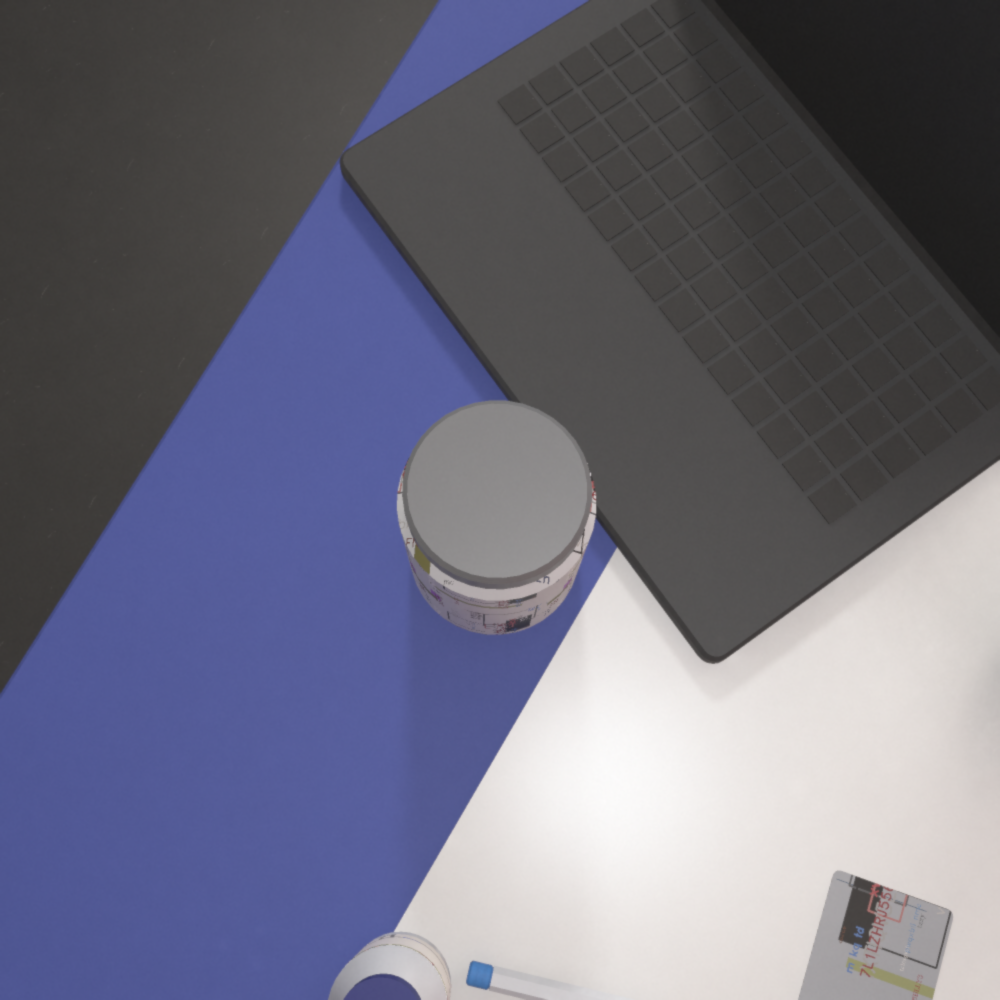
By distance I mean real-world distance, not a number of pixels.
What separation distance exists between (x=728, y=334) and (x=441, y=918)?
29.6 cm

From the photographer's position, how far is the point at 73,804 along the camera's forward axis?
0.57m

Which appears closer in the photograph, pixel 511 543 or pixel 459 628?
pixel 511 543

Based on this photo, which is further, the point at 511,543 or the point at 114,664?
the point at 114,664

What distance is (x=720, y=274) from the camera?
0.62 meters

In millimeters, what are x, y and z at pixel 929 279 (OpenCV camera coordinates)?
(206, -106, 622)

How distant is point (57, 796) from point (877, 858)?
36.1cm

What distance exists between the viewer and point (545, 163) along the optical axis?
24.97 inches

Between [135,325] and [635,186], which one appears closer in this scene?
[635,186]

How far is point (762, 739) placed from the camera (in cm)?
57.9

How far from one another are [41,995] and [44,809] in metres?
0.08

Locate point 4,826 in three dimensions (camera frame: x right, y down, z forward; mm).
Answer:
(-217, 143, 567)

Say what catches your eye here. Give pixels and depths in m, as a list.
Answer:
- laptop [726,273]: 0.621 m

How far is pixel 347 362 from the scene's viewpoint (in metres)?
0.62

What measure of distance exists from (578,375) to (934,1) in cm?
21.7

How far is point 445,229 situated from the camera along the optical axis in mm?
625

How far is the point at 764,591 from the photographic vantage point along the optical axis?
22.96 inches

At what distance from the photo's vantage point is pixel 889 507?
594mm
